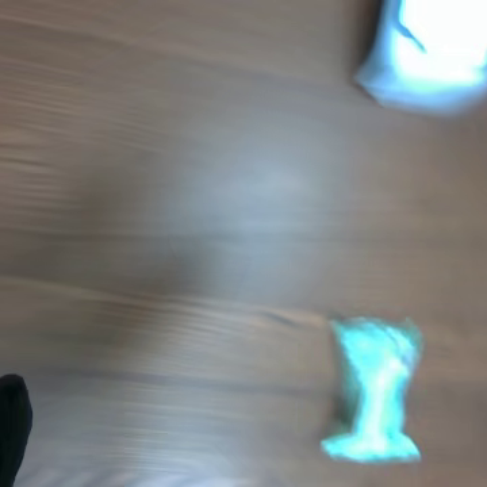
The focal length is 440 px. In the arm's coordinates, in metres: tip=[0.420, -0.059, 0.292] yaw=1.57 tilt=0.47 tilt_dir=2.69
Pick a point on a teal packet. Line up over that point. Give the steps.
Teal packet: pixel (379, 344)
Where the gripper would land: (183, 271)
Error right in the picture ≈ 0.189 m
Error up in the picture ≈ -0.074 m
Picture right, in the arm's axes = (cos(yaw), sin(yaw)) = (cos(1.57), sin(1.57)) = (0.001, 1.000)
Picture up, in the arm's axes = (-sin(yaw), cos(yaw)) = (-1.000, 0.001)
Move = error right · picture right + error up · picture up = 0.189 · (0.001, 1.000) + (-0.074) · (-1.000, 0.001) = (0.074, 0.189) m
Target = tip + move = (0.420, -0.059) + (0.074, 0.189) = (0.494, 0.130) m
Length of the move = √(0.074² + 0.189²) = 0.203 m
Lined up already (within 0.02 m)? 0.203 ≥ 0.02, so no
